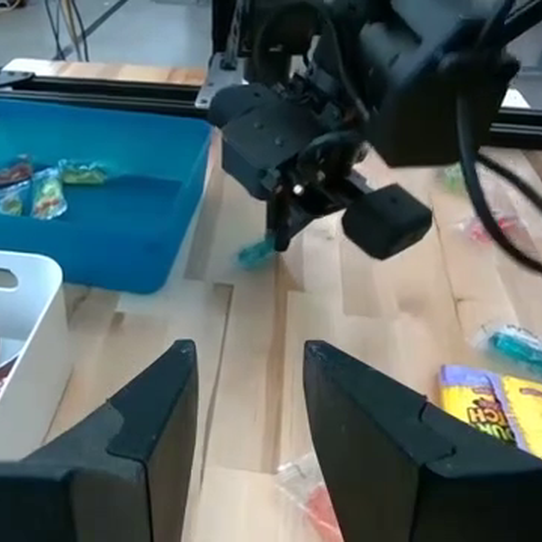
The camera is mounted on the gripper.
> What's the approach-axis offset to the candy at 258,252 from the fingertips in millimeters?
About 310 millimeters, forward only.
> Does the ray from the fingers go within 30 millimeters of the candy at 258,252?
No.
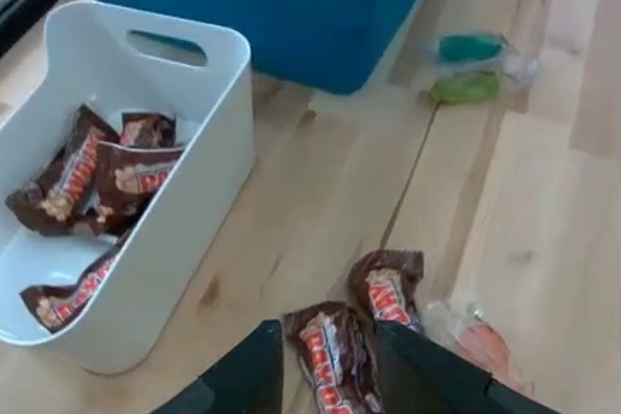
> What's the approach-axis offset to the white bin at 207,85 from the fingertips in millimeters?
About 215 millimeters, forward only.
